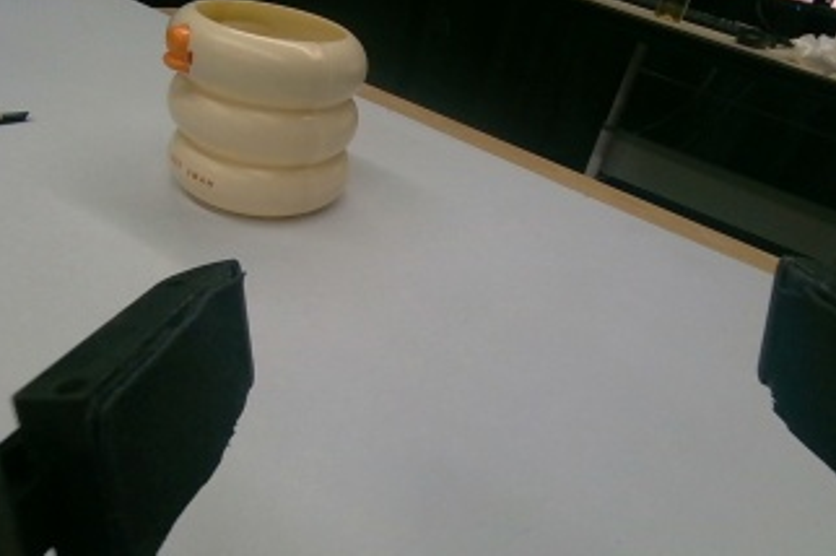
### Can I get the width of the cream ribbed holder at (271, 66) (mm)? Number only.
97

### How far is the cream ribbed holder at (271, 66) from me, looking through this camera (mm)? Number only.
270

